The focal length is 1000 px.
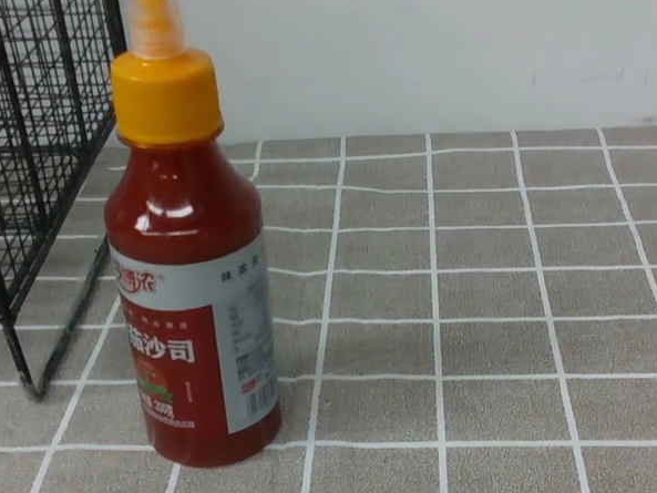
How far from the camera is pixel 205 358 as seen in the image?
337 mm

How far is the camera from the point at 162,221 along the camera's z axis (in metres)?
0.32

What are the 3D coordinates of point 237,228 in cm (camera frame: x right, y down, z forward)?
(-2.9, -0.6, 32.2)

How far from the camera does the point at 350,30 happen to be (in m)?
0.57

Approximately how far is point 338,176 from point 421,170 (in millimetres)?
46

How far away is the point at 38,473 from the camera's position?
368 millimetres

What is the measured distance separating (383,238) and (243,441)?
0.17 meters

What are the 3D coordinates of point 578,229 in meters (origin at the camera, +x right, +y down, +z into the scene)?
(0.123, -0.008, 0.493)

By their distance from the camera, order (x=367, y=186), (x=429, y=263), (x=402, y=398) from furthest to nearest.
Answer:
1. (x=367, y=186)
2. (x=429, y=263)
3. (x=402, y=398)

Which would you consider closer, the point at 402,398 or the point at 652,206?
the point at 402,398

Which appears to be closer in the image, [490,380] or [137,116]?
[137,116]

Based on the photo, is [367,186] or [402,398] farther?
[367,186]

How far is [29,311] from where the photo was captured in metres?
0.46

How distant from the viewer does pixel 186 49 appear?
1.020 ft

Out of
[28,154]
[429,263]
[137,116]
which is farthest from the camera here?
[429,263]

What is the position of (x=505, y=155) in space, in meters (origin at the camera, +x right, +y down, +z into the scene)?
(0.099, -0.051, 0.566)

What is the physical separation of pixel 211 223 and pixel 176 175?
0.059ft

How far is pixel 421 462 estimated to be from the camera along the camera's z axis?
1.178 feet

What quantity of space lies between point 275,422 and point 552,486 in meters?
0.10

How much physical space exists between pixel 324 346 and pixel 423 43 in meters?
0.22

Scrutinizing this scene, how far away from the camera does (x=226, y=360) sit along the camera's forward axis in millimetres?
341

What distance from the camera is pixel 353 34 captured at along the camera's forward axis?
57.0 cm

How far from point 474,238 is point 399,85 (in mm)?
130
